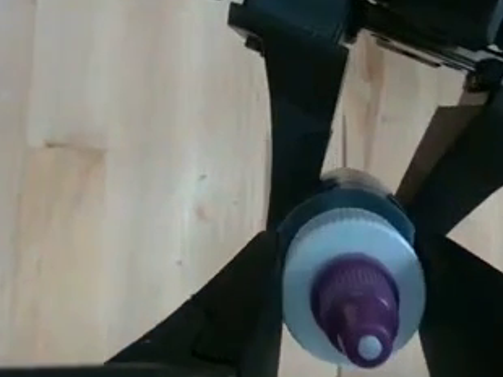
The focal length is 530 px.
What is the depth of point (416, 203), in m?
0.134
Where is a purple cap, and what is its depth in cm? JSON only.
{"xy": [352, 290], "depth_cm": 8.6}
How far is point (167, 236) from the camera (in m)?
0.290
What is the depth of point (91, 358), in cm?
28.2
